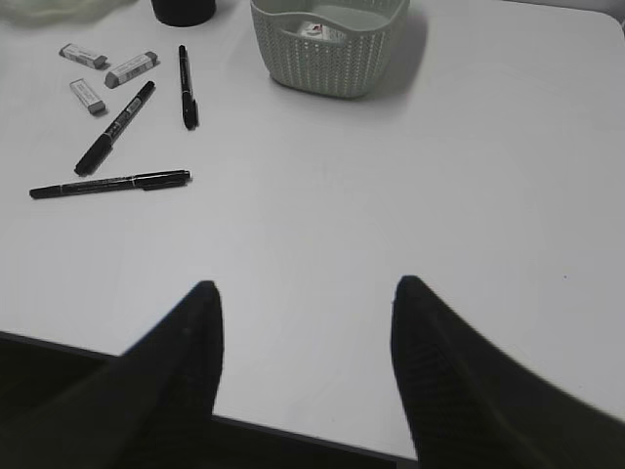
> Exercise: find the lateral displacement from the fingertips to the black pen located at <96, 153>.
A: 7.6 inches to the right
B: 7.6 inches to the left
B
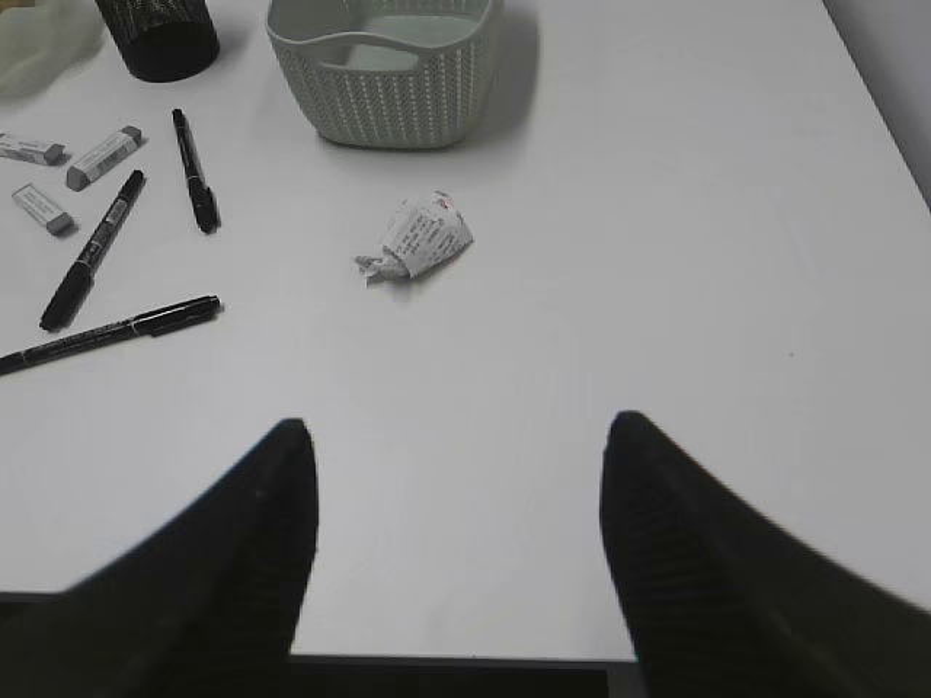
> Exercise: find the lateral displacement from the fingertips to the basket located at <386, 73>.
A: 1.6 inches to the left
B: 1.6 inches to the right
A
